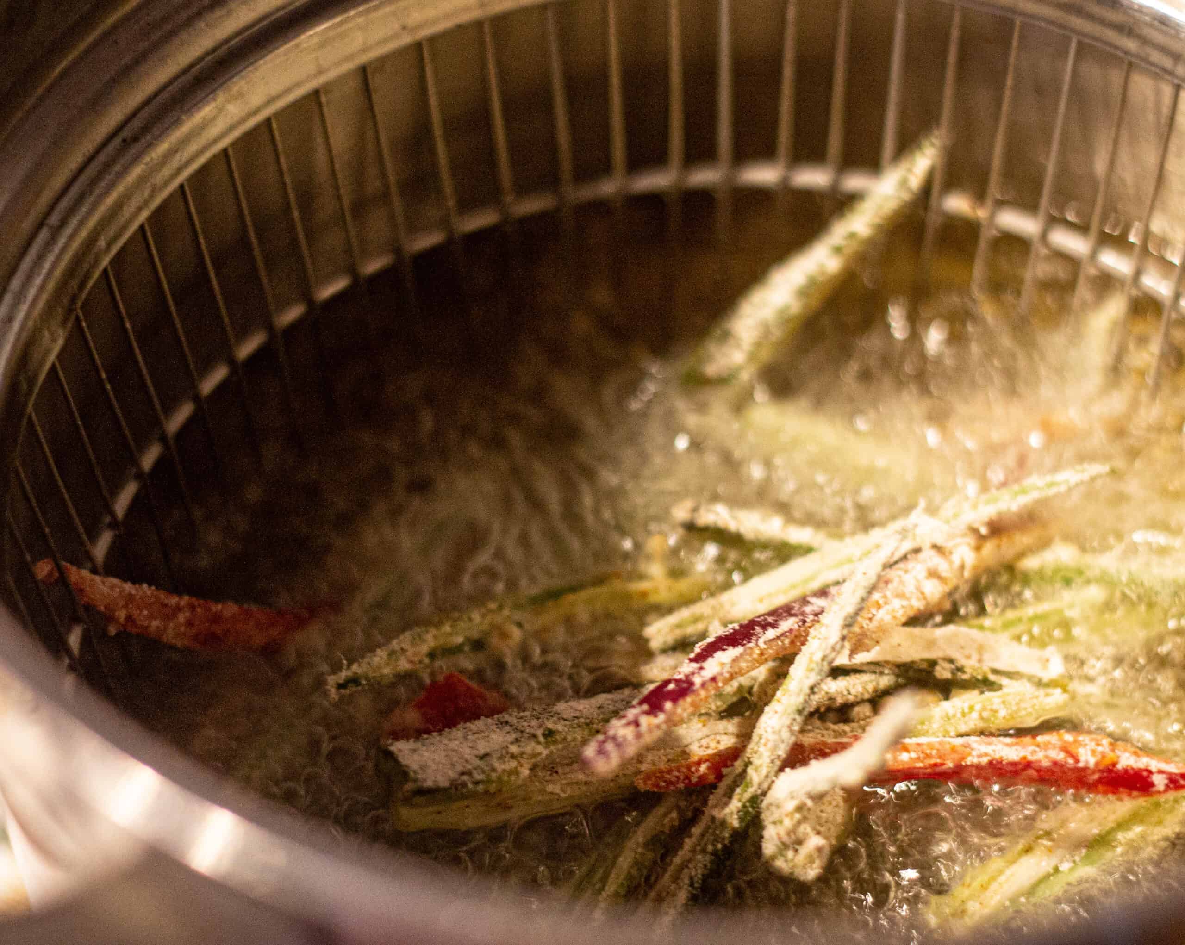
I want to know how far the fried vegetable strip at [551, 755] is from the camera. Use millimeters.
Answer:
It's 261mm away.
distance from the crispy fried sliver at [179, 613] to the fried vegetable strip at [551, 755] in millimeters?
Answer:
Around 66mm.
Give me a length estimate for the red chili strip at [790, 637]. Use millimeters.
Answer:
My estimate is 76mm.
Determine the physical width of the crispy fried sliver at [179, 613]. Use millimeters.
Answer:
Looks like 8mm.
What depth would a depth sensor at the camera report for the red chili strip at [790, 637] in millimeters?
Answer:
Roughly 265mm from the viewpoint.
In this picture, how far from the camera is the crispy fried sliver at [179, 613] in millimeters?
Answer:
282mm.
